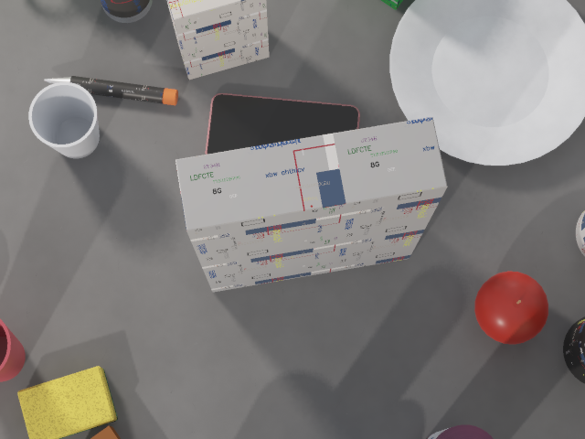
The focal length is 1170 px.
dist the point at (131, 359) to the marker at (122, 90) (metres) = 0.3
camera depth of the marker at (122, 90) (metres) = 1.2
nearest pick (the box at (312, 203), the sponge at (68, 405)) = box
